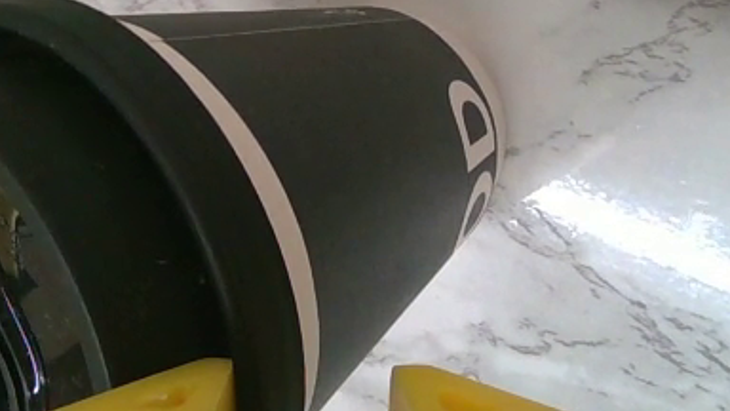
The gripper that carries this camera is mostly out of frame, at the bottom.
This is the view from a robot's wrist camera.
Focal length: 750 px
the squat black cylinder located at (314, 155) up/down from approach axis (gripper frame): up by 2.2cm
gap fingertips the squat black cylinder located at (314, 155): 3.2cm
